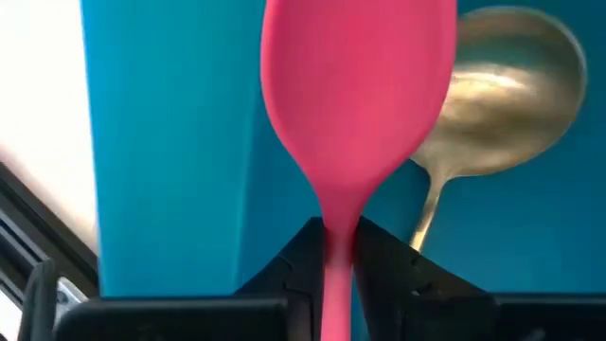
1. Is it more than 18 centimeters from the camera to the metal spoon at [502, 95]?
No.
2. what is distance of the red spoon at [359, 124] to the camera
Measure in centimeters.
8.4 centimeters.
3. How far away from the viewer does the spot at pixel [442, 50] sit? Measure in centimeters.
7.9 centimeters.
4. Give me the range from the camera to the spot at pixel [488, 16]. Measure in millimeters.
98 millimeters.
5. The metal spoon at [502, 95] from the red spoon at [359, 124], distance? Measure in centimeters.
5.7 centimeters.
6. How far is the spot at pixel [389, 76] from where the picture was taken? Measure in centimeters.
8.0 centimeters.
